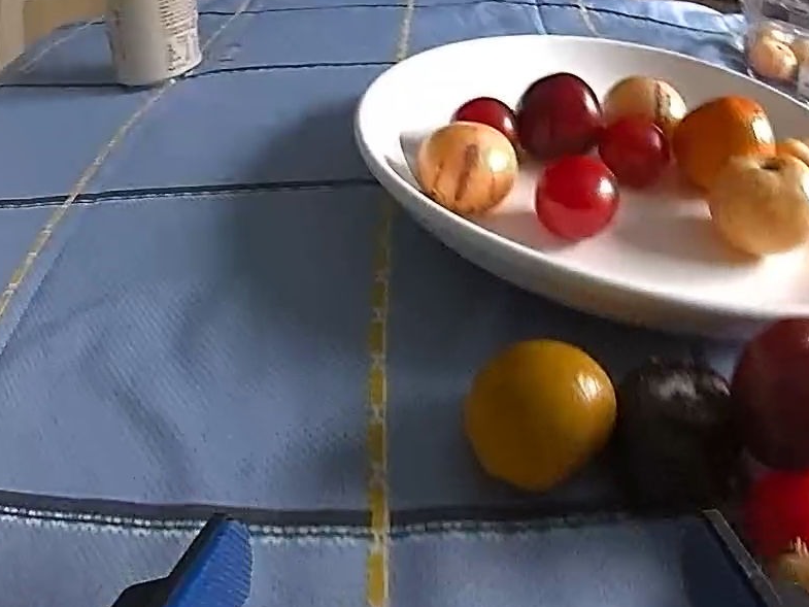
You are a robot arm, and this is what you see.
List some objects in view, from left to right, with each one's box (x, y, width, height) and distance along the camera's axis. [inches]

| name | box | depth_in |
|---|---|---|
| red tomato | [452, 97, 64, 48] | 10.1 |
| orange fruit | [464, 339, 152, 153] | 5.9 |
| red tomato | [535, 155, 84, 85] | 8.6 |
| red tomato | [598, 114, 73, 75] | 10.1 |
| orange fruit | [672, 96, 102, 97] | 9.6 |

